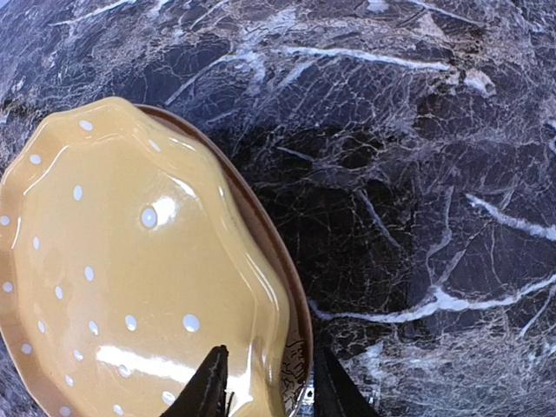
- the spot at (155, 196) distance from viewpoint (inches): 4
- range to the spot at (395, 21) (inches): 5
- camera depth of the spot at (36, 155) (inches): 5
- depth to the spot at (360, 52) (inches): 5
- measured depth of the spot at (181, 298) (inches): 4
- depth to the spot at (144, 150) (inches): 4
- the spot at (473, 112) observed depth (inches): 4
